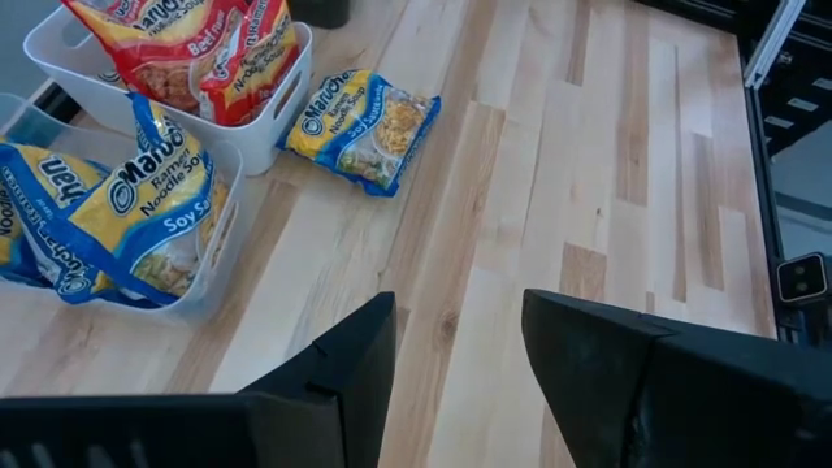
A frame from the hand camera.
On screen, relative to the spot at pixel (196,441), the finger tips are higher.
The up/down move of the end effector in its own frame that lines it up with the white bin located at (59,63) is 75 millimetres up.
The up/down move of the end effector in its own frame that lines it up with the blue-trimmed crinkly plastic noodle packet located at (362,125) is 19 millimetres up.
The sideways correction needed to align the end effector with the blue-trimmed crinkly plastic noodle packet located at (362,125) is 68 millimetres left.
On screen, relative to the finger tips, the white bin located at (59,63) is higher.
